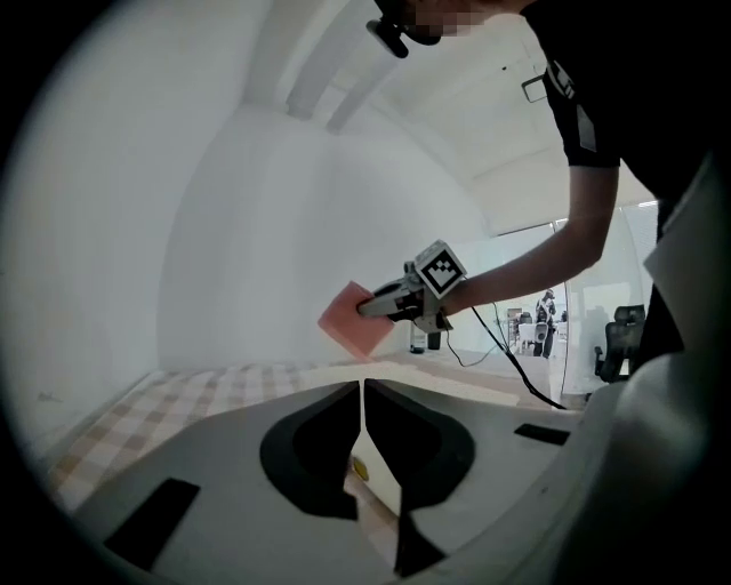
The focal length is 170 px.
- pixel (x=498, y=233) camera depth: 235.7 centimetres
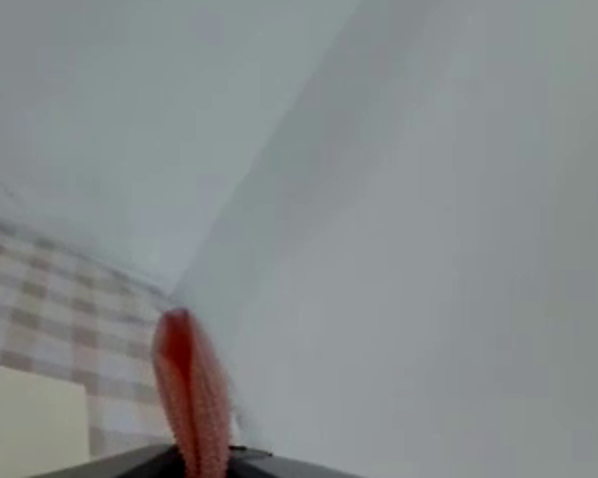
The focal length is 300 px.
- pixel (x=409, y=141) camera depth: 41.1 centimetres
